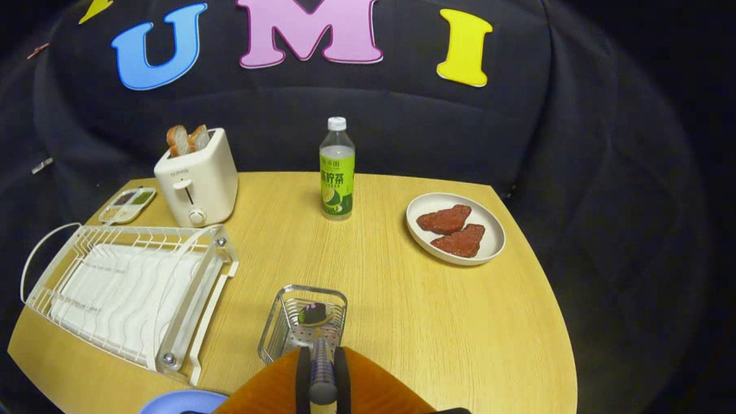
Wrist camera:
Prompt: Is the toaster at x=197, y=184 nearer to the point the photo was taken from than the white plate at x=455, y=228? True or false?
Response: true

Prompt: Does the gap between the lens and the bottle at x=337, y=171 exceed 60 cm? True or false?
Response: false

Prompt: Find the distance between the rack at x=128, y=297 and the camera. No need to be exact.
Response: The camera is 27 cm from the rack at x=128, y=297.

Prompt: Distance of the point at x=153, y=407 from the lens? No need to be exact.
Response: Its depth is about 14 cm.

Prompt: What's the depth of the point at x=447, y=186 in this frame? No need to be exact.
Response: Looks like 66 cm.

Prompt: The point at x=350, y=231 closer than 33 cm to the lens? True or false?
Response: false

